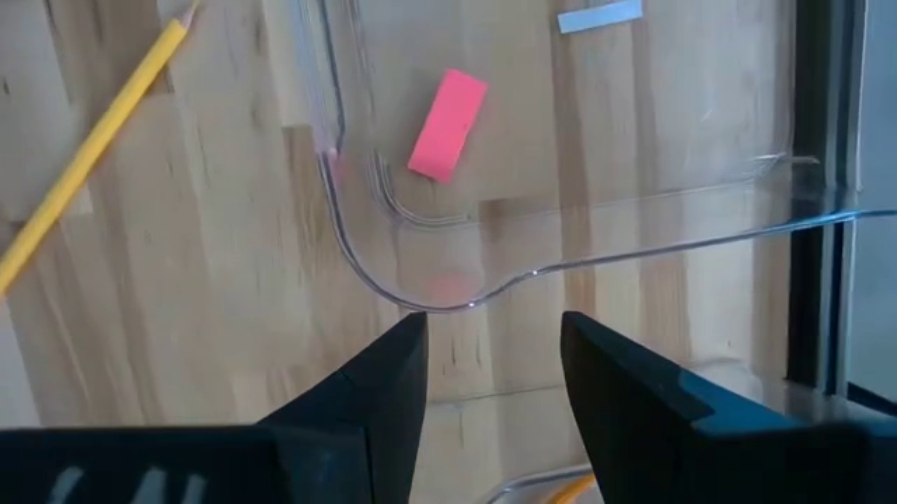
How far are the fingers' ends from the yellow pencil at (73,177) (centimeters)?
21.1
How far are the fingers' ends from the pink eraser (centimeters)?
14.2
